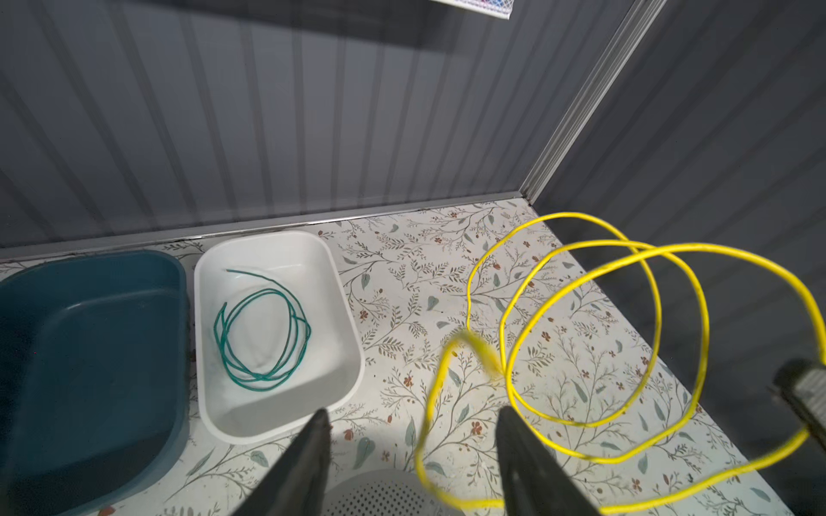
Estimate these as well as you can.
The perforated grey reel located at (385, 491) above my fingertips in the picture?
no
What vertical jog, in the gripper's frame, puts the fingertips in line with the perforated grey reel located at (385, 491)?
down: 21.6 centimeters
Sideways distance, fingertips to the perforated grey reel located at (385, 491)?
left: 2.4 centimeters
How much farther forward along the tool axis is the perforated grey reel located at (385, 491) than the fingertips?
9.0 centimeters
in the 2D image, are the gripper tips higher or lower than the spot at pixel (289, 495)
higher
